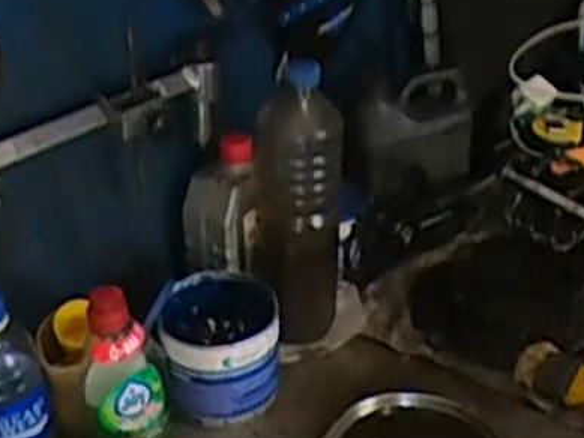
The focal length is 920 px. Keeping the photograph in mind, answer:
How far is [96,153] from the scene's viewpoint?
0.747m

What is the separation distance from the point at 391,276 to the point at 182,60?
31.8 cm

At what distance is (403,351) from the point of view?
2.788 ft

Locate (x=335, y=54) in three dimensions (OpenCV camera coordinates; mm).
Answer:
(43, -161, 900)

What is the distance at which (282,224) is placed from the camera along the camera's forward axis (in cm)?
80.7

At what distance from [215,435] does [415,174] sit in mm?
334

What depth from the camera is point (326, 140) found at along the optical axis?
770 millimetres

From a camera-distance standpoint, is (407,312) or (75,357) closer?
(75,357)

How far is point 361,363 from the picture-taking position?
836 mm

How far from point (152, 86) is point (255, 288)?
199 millimetres

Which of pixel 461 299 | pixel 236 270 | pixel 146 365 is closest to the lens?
pixel 146 365

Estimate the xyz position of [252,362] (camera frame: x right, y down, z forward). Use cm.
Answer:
(-3.2, 11.6, 75.1)

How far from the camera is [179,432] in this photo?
777mm

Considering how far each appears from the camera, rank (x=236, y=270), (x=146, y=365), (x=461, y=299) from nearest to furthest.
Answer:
(x=146, y=365), (x=236, y=270), (x=461, y=299)

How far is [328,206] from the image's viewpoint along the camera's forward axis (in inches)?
32.05

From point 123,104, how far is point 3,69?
10.1 centimetres

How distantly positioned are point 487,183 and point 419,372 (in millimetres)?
262

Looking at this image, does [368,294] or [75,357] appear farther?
[368,294]

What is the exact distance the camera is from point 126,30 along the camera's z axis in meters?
0.716

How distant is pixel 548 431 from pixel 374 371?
6.25 inches

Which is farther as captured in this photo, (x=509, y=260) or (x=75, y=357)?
(x=509, y=260)

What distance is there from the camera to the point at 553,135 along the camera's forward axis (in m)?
1.030

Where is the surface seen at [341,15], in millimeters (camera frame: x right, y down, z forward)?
(48, -198, 896)
